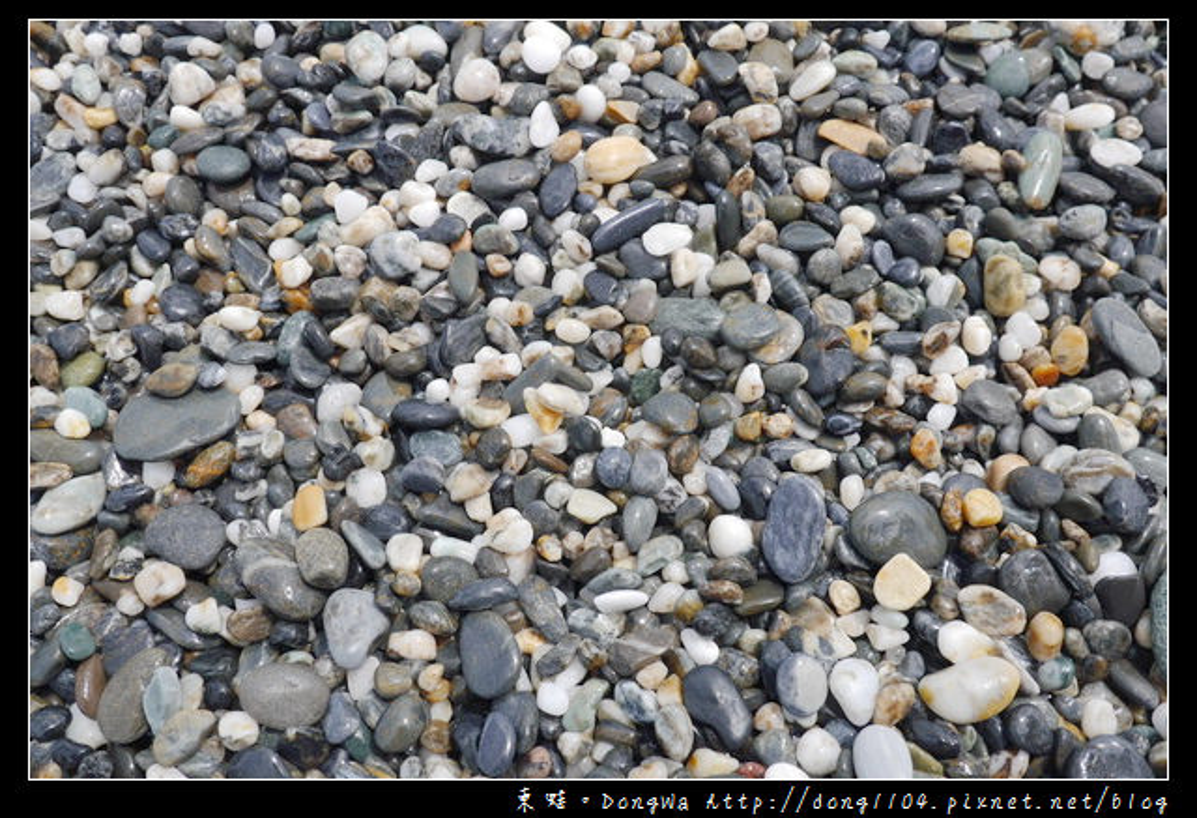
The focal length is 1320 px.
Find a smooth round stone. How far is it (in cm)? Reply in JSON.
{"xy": [174, 423], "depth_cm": 53.3}
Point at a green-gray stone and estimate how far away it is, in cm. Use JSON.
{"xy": [1160, 622], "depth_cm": 48.5}
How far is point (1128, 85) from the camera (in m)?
0.625
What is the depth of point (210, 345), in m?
0.553
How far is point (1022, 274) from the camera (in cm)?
56.2
